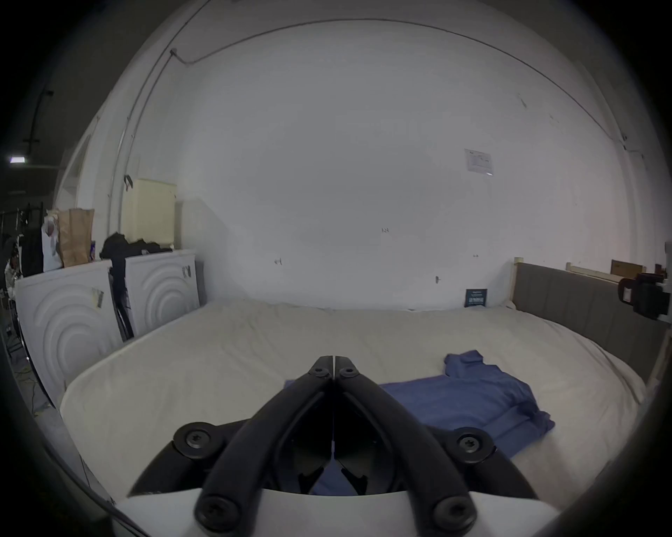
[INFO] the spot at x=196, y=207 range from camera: 121 cm
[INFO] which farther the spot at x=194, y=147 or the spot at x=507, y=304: the spot at x=194, y=147
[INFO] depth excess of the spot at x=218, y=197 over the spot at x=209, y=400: 83 cm
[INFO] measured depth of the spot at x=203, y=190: 119 cm
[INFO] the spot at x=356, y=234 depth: 112 cm
